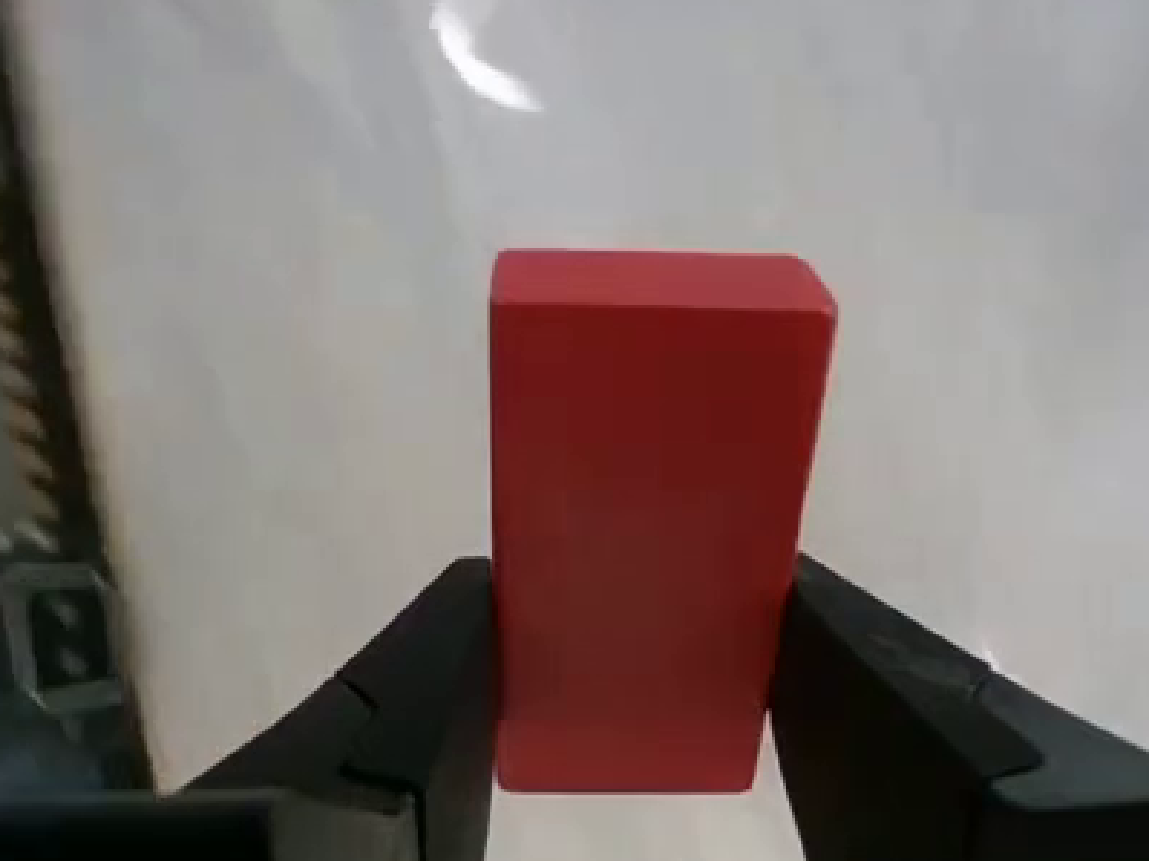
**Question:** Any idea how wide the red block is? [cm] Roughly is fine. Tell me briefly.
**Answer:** Maybe 3 centimetres.

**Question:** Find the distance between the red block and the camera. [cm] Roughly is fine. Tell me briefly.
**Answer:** About 8 centimetres from the camera.

